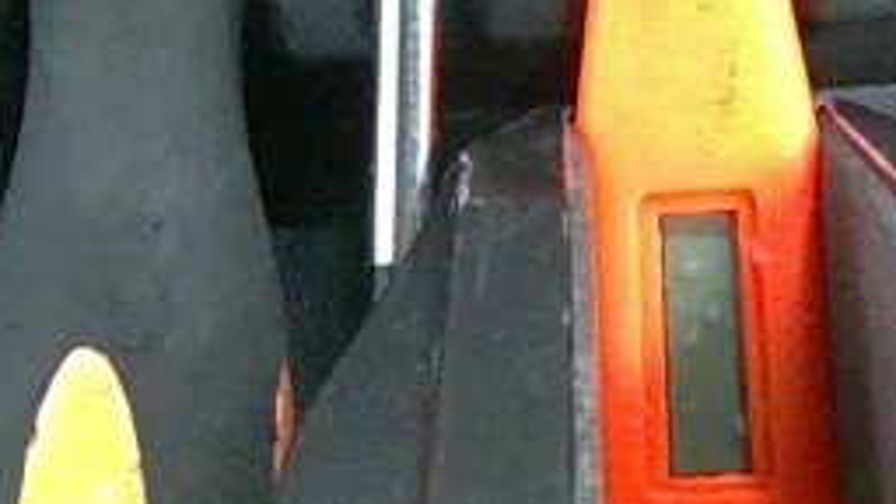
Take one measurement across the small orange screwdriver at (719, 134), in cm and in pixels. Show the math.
Actual size ≈ 1.5 cm
Edge pixels: (586, 145), (816, 127)
Size in pixels = √((816 − 586)² + (145 − 127)²) = 231 px
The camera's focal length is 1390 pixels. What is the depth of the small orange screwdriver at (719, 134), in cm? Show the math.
Depth = focal length × actual size / size in pixels = 1390 × 1.5 / 231 = 9.0 cm
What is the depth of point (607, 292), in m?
0.09
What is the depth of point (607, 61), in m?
0.09
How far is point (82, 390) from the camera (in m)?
0.09
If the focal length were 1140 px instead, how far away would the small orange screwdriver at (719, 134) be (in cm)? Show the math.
Depth = focal length × actual size / size in pixels = 1140 × 1.5 / 231 = 7.4 cm
